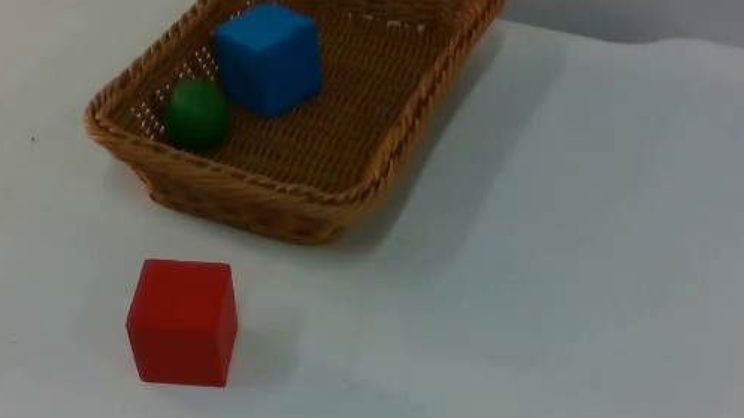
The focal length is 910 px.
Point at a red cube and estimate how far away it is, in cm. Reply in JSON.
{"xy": [183, 321], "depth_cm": 45.5}
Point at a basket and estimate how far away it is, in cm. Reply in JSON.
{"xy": [295, 208], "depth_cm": 50.1}
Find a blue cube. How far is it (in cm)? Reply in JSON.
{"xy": [268, 58], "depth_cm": 58.8}
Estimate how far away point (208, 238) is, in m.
0.57
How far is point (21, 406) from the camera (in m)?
0.49
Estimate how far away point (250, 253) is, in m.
0.56
